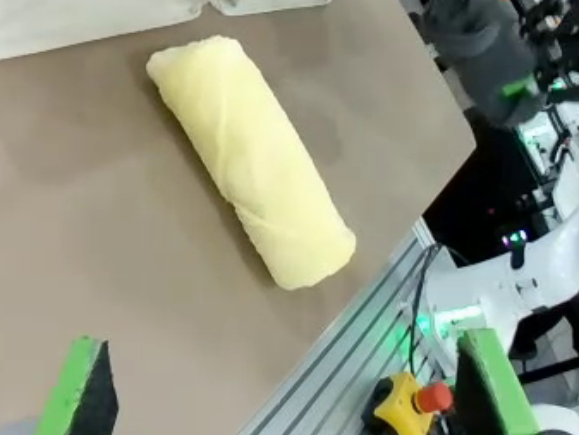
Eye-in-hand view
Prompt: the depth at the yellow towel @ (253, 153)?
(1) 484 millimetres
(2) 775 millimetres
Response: (1) 484 millimetres

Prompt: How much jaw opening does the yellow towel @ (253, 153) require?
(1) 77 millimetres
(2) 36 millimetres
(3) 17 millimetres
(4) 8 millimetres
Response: (1) 77 millimetres

